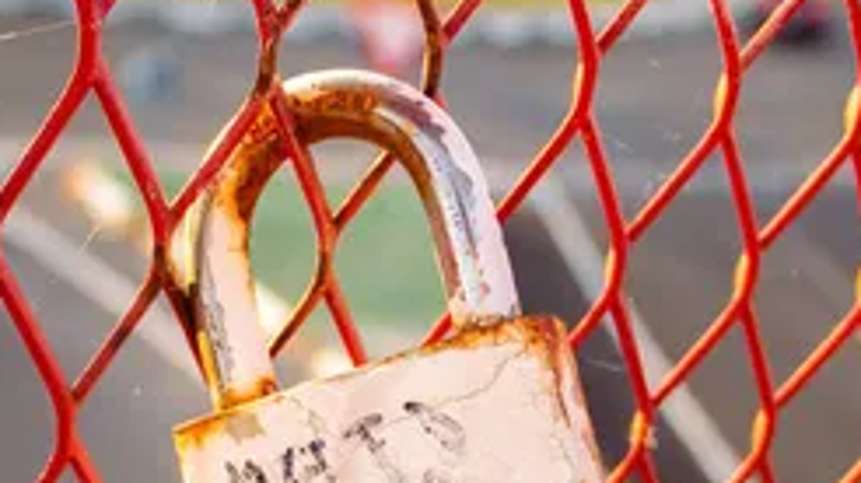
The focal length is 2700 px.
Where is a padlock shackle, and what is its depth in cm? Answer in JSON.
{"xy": [320, 124], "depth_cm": 29.4}
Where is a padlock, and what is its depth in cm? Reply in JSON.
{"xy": [393, 456], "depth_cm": 27.8}
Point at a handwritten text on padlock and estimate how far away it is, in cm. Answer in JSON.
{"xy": [365, 442], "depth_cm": 27.8}
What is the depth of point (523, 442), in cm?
27.9
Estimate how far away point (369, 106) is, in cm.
29.3
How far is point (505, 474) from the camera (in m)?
0.279
